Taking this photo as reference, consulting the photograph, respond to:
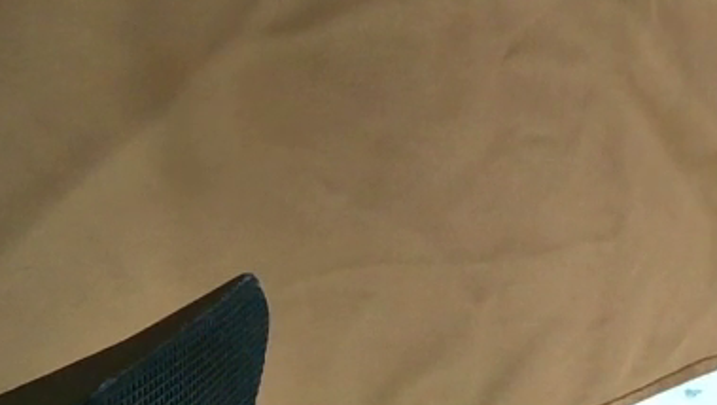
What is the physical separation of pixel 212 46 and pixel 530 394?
0.17 metres

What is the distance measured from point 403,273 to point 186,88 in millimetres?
91

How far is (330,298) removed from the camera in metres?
0.26

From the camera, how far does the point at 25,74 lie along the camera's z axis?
0.22 m

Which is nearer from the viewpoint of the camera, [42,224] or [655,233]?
[42,224]

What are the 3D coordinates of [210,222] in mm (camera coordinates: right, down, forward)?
(-40, 6, 243)

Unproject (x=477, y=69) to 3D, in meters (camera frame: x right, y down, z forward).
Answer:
(0.039, -0.043, 0.264)

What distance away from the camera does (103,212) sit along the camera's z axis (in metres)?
0.23

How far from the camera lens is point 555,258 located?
29.6 cm

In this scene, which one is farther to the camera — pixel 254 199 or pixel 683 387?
pixel 683 387

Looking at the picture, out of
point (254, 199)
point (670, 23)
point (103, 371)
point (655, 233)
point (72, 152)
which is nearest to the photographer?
point (103, 371)

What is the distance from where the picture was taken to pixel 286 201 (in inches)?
9.85

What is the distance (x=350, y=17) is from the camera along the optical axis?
0.24 m

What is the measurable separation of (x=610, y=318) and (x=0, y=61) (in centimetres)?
22.6

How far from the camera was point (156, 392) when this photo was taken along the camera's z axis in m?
0.11

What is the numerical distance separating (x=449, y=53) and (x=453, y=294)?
8.3cm

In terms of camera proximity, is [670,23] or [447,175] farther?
[670,23]

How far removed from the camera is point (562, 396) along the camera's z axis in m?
0.32

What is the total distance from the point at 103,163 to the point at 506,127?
0.12 meters

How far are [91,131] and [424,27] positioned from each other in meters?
0.10

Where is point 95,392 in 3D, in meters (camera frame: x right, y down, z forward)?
(-0.029, 0.021, 0.098)

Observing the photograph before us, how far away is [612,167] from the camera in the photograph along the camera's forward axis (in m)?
0.30

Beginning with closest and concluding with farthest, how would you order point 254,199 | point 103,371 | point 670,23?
1. point 103,371
2. point 254,199
3. point 670,23
